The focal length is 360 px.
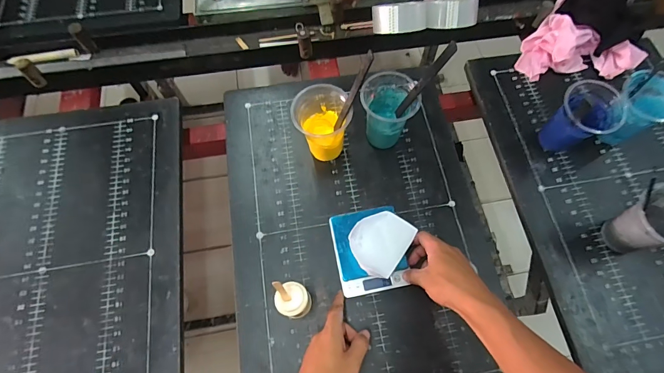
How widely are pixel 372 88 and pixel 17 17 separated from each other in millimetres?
721

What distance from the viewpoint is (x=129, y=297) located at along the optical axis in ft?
1.793

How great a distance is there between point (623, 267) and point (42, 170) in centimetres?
93.1

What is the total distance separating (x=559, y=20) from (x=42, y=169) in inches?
37.88

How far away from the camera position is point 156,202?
59.9 cm

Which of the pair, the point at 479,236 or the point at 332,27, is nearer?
the point at 479,236

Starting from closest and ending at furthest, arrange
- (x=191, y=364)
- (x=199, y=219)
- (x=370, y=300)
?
1. (x=370, y=300)
2. (x=191, y=364)
3. (x=199, y=219)

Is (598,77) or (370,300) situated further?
(598,77)

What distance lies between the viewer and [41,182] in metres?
0.605

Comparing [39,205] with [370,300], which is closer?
[370,300]

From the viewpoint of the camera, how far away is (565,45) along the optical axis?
662 mm

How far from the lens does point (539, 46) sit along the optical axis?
2.256 feet

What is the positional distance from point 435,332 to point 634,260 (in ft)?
1.072

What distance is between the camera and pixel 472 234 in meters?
0.566

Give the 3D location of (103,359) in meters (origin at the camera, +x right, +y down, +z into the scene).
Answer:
(-0.316, 0.240, 0.514)

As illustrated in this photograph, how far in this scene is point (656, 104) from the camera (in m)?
0.560

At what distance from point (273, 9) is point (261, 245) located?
47.4 cm

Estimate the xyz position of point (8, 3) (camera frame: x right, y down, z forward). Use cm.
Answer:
(-63.7, -36.2, 73.8)

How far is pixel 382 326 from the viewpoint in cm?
52.3

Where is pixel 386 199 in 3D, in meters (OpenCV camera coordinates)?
(0.091, 0.022, 0.595)

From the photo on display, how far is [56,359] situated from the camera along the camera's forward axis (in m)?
0.511

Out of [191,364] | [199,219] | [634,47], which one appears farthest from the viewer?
[199,219]

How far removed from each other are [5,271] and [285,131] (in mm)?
465
